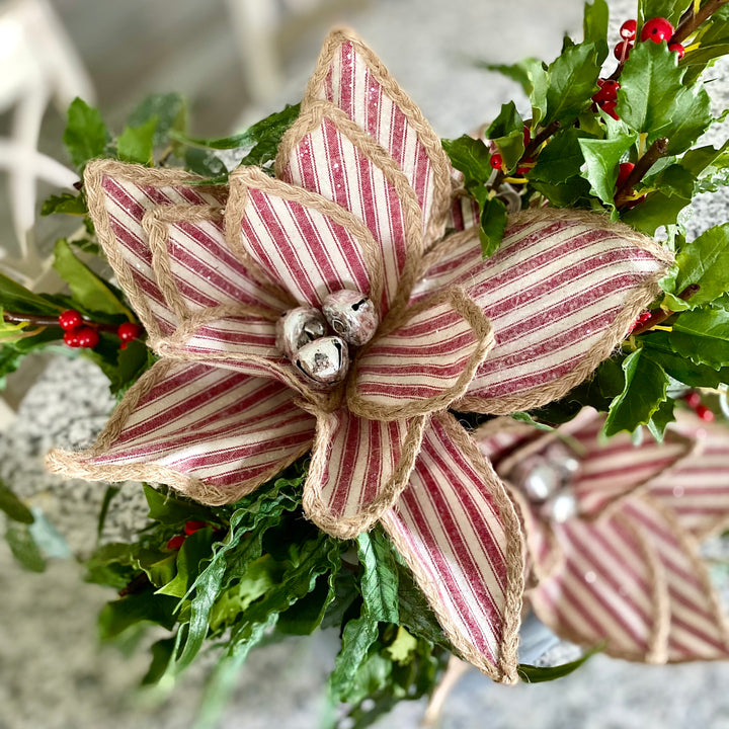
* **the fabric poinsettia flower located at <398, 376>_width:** 23.8 cm
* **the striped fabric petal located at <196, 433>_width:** 5.9 cm
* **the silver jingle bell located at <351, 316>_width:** 2.6 cm
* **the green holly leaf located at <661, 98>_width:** 4.3 cm
